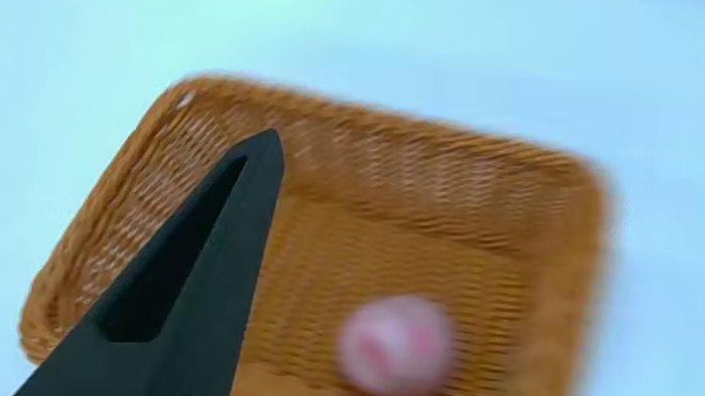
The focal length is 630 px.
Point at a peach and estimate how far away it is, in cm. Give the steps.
Position in the image: (396, 348)
Opposite edges: (338, 358), (454, 345)
Size in the image = √((454 − 338)² + (358 − 345)²) = 117 px
Real size ≈ 6.5 cm
Depth = focal length × real size / size in the image = 630 × 6.5 / 117 = 35.0 cm
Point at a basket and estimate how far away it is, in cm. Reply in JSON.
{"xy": [329, 275], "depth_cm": 40.5}
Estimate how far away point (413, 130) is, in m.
0.37
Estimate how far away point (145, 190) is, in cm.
37.9
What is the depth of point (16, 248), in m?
0.43
